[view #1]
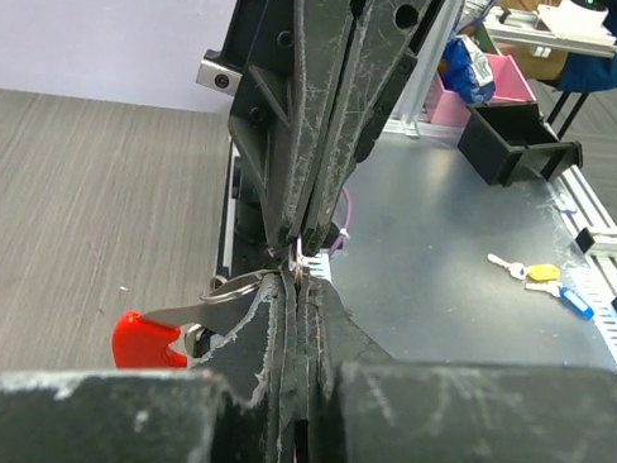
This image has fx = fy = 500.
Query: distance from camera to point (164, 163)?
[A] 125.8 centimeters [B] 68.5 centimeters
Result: [B] 68.5 centimeters
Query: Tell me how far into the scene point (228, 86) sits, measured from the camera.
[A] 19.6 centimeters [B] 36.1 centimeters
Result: [A] 19.6 centimeters
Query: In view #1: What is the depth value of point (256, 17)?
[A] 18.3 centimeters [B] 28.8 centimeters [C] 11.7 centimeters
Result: [A] 18.3 centimeters
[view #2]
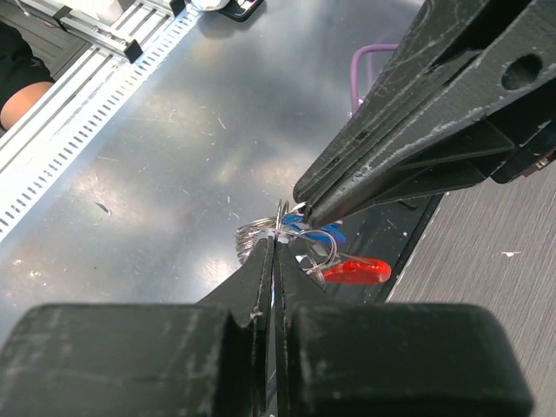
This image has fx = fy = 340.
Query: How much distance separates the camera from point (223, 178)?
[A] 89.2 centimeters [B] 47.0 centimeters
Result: [B] 47.0 centimeters
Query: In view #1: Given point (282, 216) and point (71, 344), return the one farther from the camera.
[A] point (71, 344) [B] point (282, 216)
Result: [A] point (71, 344)
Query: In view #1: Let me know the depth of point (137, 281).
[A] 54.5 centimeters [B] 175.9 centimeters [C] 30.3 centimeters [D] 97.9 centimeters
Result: [A] 54.5 centimeters
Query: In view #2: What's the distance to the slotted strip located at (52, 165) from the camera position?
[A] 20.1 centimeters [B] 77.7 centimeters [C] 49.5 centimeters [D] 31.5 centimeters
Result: [C] 49.5 centimeters
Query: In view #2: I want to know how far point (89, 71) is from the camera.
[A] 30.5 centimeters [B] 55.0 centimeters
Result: [B] 55.0 centimeters
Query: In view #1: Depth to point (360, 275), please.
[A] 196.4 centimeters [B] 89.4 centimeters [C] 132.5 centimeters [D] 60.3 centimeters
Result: [D] 60.3 centimeters
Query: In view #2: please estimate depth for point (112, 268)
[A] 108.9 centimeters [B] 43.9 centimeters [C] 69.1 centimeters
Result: [B] 43.9 centimeters
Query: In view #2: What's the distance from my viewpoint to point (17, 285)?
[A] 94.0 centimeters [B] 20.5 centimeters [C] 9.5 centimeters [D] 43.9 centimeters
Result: [D] 43.9 centimeters
